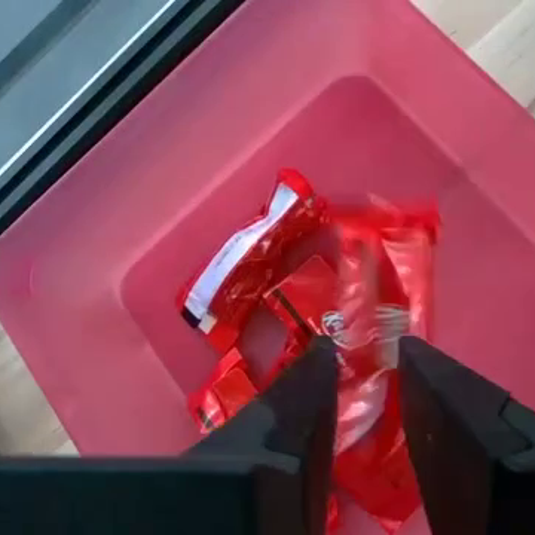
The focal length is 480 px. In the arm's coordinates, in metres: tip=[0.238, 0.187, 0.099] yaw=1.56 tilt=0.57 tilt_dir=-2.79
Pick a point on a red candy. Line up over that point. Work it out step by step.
Red candy: at (387, 283)
Spot straight below the gripper: (400, 357)
Gap right in the image ≈ 0.000 m
Gap up in the image ≈ 0.025 m
Image right, in the arm's axes = (cos(yaw), sin(yaw)) = (cos(1.56), sin(1.56)) = (0.011, 1.000)
Image up, in the arm's axes = (-sin(yaw), cos(yaw)) = (-1.000, 0.011)
Move = gap right · image right + gap up · image up = 0.000 · (0.011, 1.000) + 0.025 · (-1.000, 0.011) = (-0.025, 0.000) m
Goal = tip + move = (0.238, 0.187) + (-0.025, 0.000) = (0.213, 0.187) m
Length of the move = √((-0.025)² + 0.000²) = 0.025 m
Lined up before moving (within 0.02 m)? 0.025 ≥ 0.02, so no
